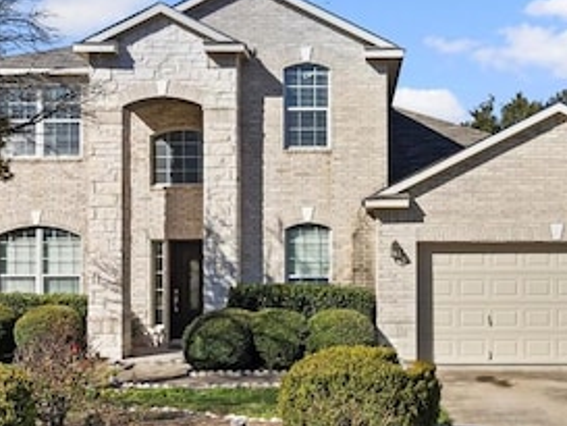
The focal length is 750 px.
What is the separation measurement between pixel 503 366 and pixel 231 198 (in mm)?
6844

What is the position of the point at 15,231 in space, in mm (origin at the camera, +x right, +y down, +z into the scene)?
(-6338, 474, 18447)

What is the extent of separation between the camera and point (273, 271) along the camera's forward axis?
55.9ft

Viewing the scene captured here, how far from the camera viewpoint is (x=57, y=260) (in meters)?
18.3

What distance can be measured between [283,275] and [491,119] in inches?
968

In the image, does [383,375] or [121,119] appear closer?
[383,375]

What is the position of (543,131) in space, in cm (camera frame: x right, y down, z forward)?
(511, -159, 1444)

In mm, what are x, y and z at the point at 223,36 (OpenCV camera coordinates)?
(-1310, -3923, 17132)

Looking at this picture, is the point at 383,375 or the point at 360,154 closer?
the point at 383,375

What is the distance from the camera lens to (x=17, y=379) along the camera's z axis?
600 cm

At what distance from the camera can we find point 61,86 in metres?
15.6

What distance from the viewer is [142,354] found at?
1689cm

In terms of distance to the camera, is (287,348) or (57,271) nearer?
(287,348)

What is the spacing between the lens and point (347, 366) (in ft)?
23.3

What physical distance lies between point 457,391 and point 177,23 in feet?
32.9

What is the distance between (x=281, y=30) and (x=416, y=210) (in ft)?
19.4

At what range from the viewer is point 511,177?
1439 centimetres

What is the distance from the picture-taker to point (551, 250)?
1431cm

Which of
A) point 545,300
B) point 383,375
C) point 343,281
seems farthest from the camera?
point 343,281

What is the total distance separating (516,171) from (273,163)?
5616 millimetres

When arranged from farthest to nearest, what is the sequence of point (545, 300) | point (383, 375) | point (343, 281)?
point (343, 281) > point (545, 300) > point (383, 375)

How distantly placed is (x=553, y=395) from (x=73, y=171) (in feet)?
40.1

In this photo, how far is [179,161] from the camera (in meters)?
18.3
